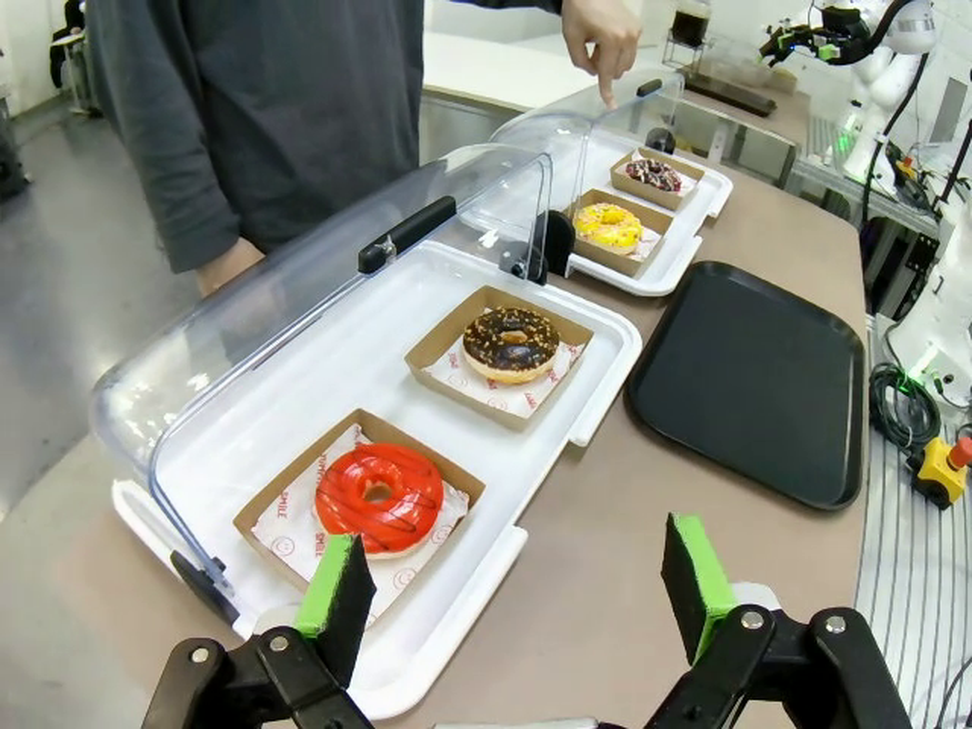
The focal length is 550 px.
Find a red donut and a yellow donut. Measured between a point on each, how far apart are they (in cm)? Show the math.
Red donut: pixel (397, 523), depth ≈ 37.5 cm
Yellow donut: pixel (602, 224), depth ≈ 70.1 cm
Difference in the image plane ≈ 37.2 cm
Depth difference = 70.1 − 37.5 = 32.6 cm
Straight-line distance = √(difference in the image plane² + depth difference²) = √(37.2² + 32.6²) = 49.5 cm
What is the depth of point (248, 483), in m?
0.419
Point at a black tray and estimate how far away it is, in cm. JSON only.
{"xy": [747, 375], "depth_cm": 56.8}
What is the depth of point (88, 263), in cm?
200.3
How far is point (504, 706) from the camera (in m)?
0.321
